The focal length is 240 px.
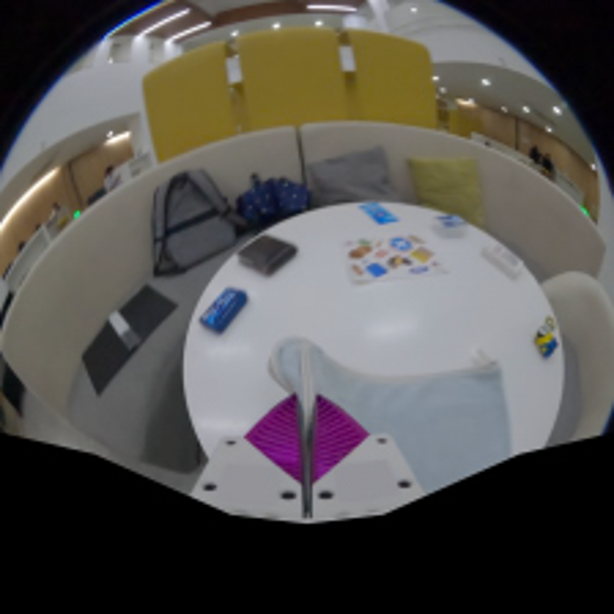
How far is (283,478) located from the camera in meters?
0.07

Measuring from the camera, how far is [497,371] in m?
0.27

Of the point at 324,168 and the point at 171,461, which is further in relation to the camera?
the point at 324,168

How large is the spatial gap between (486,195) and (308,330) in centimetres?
130.2

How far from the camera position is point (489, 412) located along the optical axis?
0.23m

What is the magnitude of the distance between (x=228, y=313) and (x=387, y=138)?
121.8 cm

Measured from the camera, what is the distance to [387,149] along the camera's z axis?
3.389 ft

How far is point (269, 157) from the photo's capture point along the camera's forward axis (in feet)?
3.54

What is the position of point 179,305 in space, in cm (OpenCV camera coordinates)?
(-48.8, -0.2, 82.5)

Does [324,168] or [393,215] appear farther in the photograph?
[324,168]

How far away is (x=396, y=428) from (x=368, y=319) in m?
0.19

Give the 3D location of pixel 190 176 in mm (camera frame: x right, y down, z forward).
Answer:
(-546, -605, 903)

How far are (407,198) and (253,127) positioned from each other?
94.6 cm

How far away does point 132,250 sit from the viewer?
916 mm

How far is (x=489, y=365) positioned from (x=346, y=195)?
1.00 metres

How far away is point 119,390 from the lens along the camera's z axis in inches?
22.30

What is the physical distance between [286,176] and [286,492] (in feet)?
4.46

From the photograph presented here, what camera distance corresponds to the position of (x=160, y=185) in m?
0.89

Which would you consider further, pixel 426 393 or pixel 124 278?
pixel 124 278

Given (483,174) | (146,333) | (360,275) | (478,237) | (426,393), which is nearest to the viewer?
(426,393)

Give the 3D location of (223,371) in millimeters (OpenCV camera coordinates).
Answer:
(-133, 103, 354)

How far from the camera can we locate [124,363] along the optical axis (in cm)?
64.2

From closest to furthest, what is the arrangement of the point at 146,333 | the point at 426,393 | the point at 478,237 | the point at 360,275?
the point at 426,393 < the point at 360,275 < the point at 478,237 < the point at 146,333
